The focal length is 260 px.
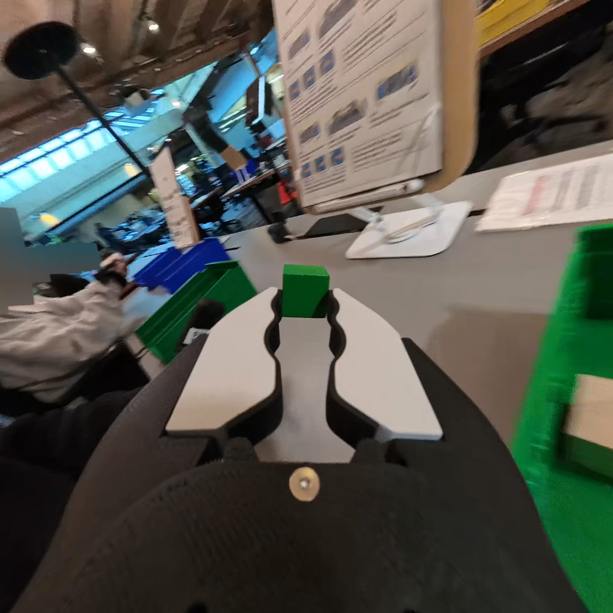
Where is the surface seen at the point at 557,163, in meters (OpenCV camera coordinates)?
(0.446, -0.254, 0.457)

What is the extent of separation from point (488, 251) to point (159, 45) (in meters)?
7.089

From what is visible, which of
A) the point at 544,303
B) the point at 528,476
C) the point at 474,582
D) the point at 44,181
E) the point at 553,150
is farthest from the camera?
the point at 44,181

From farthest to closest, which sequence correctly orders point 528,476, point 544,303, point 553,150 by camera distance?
1. point 553,150
2. point 544,303
3. point 528,476

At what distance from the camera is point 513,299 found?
32.1 cm

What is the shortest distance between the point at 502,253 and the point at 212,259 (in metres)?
0.989

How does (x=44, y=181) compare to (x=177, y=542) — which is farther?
(x=44, y=181)

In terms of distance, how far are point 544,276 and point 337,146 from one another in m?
0.359

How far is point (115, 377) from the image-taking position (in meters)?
1.059

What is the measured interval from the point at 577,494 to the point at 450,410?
0.224m

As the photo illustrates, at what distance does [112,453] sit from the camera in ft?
0.191

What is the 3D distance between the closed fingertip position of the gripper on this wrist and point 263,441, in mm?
298

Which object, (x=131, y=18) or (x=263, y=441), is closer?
(x=263, y=441)

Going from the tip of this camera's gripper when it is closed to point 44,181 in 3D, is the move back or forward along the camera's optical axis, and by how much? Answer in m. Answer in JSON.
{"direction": "forward", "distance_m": 4.539}

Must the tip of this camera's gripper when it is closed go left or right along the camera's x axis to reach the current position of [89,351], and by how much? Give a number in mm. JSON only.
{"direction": "left", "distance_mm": 811}

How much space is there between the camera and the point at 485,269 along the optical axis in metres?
0.375

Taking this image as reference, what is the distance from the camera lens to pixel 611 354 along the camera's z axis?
0.233 m

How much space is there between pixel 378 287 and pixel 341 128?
0.889 ft

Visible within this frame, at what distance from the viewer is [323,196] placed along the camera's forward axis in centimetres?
50.0

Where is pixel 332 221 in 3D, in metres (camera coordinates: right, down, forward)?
(0.081, -0.267, 0.806)

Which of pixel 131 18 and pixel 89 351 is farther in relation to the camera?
pixel 131 18

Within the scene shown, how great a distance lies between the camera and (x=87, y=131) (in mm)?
4874

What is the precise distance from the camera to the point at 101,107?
15.571ft

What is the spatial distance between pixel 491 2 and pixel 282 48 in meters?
2.010

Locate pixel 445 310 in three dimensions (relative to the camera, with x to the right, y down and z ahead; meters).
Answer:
(0.195, 0.005, 0.361)

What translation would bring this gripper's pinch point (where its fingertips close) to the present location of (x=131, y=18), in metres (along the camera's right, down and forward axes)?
(-2.542, -4.173, 3.581)

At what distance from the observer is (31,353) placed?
86.1 cm
